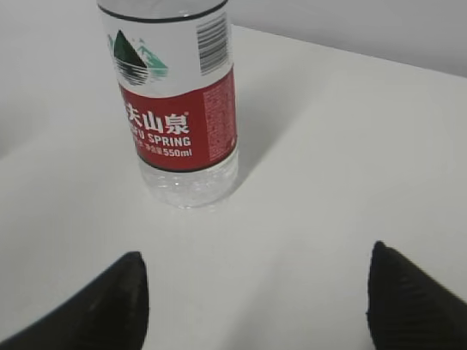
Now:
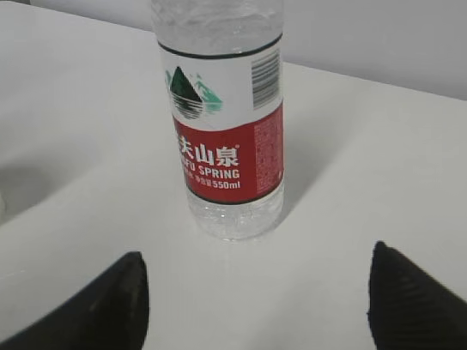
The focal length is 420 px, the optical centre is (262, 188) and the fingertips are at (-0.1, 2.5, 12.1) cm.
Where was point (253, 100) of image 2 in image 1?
[200, 66]
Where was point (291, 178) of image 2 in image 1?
[245, 144]
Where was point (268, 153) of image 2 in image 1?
[219, 120]
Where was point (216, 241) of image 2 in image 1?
[171, 209]
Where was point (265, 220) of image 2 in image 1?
[221, 187]
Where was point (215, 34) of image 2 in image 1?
out of view
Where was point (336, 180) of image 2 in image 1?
[291, 146]
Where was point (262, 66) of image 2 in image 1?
[208, 30]
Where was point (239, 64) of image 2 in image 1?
[183, 28]
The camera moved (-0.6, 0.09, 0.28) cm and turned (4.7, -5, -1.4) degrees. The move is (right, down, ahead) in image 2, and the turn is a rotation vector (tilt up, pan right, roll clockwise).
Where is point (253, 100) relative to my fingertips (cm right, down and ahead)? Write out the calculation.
In image 1: (200, 66)
Lens distortion: small, but the shift is too small to rely on once the turn is undone
Depth by eye ~ 21.6 cm
Right of the camera = (x - centre x) * depth / focal length = (253 - 262) * 21.6 / 420 = -0.5 cm
Down from the camera = (y - centre y) * depth / focal length = (100 - 188) * 21.6 / 420 = -4.5 cm
From the fingertips = (right, down, depth) - fingertips = (-0.5, -4.5, 21.6) - (-0.1, 2.5, 12.1) = (-0.4, -7.0, 9.5) cm
Between the fingers? no
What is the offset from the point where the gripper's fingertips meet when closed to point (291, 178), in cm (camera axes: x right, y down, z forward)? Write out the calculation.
In image 1: (245, 144)
Lens distortion: small
Without the rotation = (245, 144) rotated by (-4.7, 5, 1.4) degrees = (282, 179)
Disparity in x = 282 - 291 = -9 px, too small to triangulate
Depth by eye ~ 33.0 cm
Right of the camera = (x - centre x) * depth / focal length = (291 - 262) * 33.0 / 420 = 2.3 cm
Down from the camera = (y - centre y) * depth / focal length = (178 - 188) * 33.0 / 420 = -0.8 cm
From the fingertips = (right, down, depth) - fingertips = (2.3, -0.8, 33.0) - (-0.1, 2.5, 12.1) = (2.4, -3.3, 20.9) cm
Between the fingers? no
